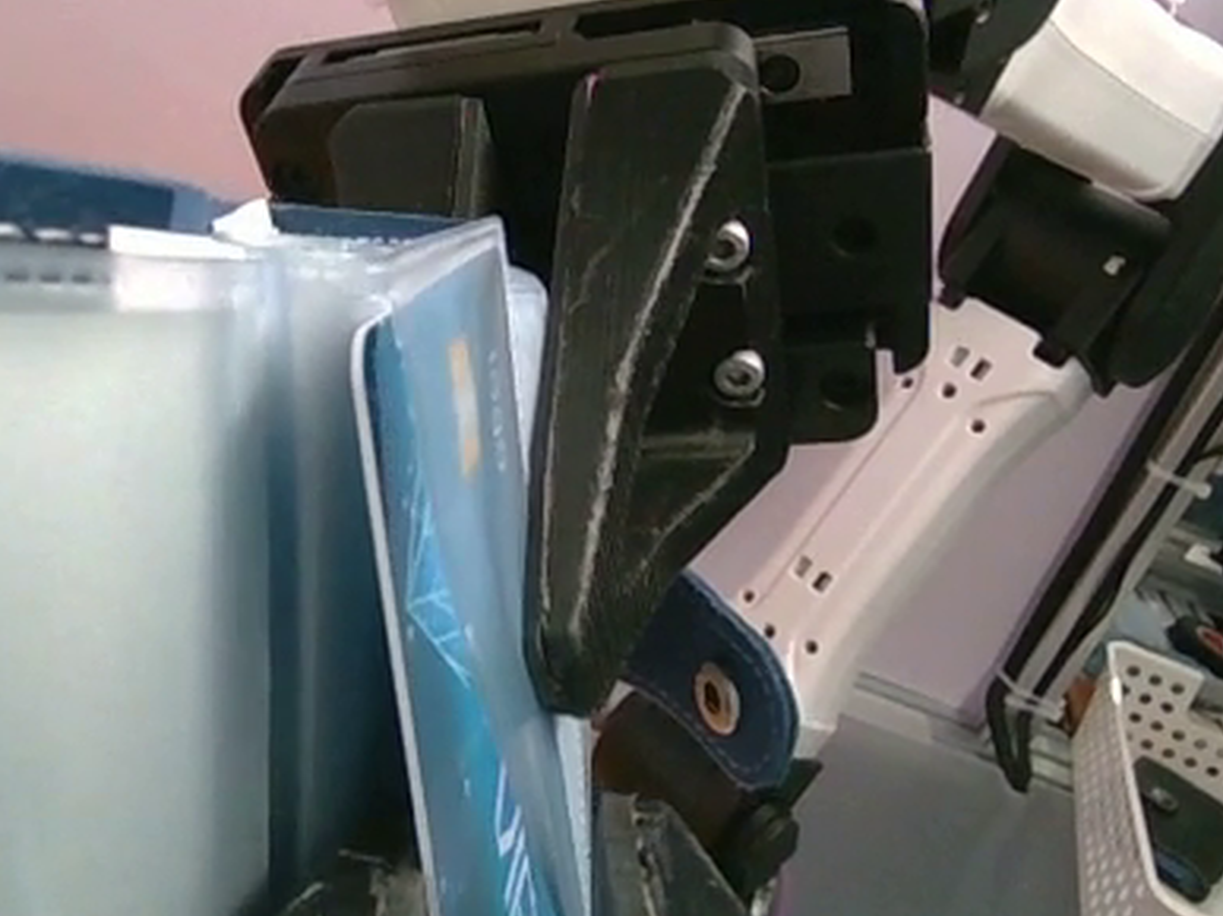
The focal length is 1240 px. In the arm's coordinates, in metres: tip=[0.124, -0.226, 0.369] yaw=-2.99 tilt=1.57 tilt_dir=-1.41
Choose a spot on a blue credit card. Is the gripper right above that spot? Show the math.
Blue credit card: pixel (434, 377)
Going straight down, the gripper lands at: (513, 867)
Offset right in the picture ~ -0.017 m
Offset up in the picture ~ 0.008 m
Picture right, in the arm's axes = (cos(yaw), sin(yaw)) = (cos(-2.99), sin(-2.99)) = (-0.989, -0.151)
Picture up, in the arm's axes = (-sin(yaw), cos(yaw)) = (0.151, -0.989)
Move = offset right * picture right + offset up * picture up = -0.017 * (-0.989, -0.151) + 0.008 * (0.151, -0.989) = (0.018, -0.005) m
Goal = tip + move = (0.124, -0.226) + (0.018, -0.005) = (0.142, -0.231) m
Length of the move = sqrt(0.018**2 + (-0.005)**2) = 0.019 m
Lined up (within 0.02 m)? 0.019 < 0.02, so yes
